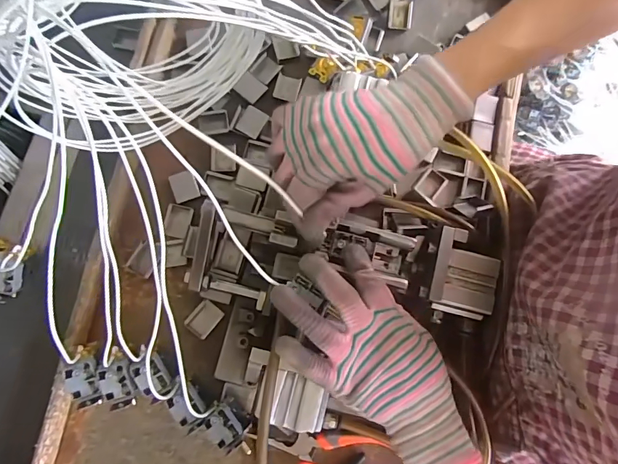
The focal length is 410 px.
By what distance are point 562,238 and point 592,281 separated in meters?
0.066

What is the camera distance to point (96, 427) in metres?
0.401

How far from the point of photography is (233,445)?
0.357 meters

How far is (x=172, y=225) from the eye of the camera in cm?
43.3

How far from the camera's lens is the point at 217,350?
0.422m

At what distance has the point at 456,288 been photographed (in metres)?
0.380

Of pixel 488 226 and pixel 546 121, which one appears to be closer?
pixel 488 226

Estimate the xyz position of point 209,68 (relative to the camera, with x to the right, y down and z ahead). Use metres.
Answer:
(-0.099, -0.162, 0.411)

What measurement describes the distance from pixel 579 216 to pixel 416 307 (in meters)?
0.160

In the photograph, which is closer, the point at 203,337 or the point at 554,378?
the point at 554,378

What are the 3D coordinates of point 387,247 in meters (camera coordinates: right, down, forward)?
(0.072, 0.014, 0.381)

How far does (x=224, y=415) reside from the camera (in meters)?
0.360

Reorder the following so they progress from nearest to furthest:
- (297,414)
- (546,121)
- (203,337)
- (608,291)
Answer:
(608,291), (297,414), (203,337), (546,121)

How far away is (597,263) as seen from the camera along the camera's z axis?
0.273 meters

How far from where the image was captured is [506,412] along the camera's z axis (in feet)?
1.246

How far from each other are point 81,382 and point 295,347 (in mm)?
194

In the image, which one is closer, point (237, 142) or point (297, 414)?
point (297, 414)

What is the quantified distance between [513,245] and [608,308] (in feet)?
0.455

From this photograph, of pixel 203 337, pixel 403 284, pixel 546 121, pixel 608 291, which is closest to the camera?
pixel 608 291

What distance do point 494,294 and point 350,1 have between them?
0.358m

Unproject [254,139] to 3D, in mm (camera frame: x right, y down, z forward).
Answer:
(-59, -100, 448)

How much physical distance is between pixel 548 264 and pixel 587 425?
0.111 m

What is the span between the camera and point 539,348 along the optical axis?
0.307 metres
